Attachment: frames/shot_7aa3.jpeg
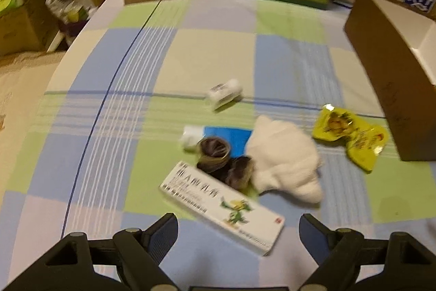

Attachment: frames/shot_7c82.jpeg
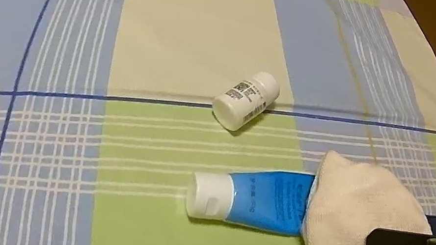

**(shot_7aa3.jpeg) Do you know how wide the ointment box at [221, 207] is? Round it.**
4 centimeters

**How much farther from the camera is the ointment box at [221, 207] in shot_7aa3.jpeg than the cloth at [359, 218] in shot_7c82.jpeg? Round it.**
5 centimeters

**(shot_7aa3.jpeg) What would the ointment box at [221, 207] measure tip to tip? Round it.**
13 centimeters

